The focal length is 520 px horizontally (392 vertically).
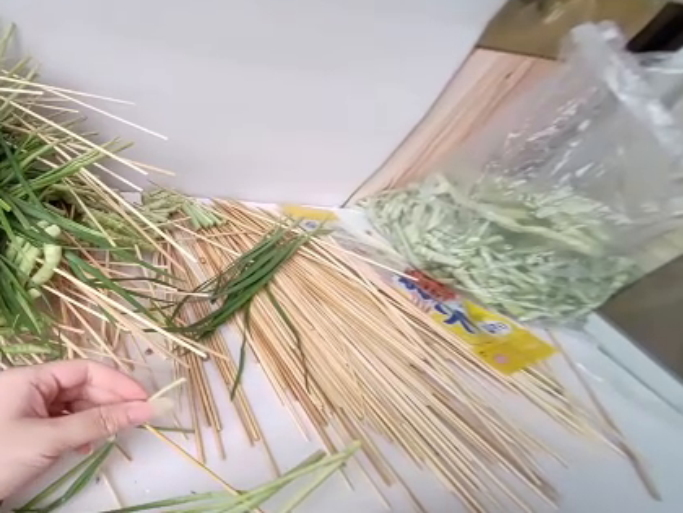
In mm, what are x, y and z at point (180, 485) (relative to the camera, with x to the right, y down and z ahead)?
(-87, 187, 298)

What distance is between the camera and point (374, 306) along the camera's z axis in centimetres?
54.4

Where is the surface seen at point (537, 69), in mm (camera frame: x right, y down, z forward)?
(166, -237, 680)

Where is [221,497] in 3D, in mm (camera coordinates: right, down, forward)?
(-52, 162, 253)

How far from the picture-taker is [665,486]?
0.504 meters

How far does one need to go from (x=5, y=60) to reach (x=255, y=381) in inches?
16.51

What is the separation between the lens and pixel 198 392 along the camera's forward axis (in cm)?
37.0

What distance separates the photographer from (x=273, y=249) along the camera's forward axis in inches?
21.74

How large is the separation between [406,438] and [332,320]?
0.141 m

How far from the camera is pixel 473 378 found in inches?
20.25

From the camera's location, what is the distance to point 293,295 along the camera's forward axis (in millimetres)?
514

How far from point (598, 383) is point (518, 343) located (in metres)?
0.071

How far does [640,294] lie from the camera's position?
27.33 inches

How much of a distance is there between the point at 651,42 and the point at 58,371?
0.684m

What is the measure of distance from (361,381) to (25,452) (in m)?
0.305

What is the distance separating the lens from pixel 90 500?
0.255 m

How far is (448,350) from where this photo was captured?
53.2 centimetres
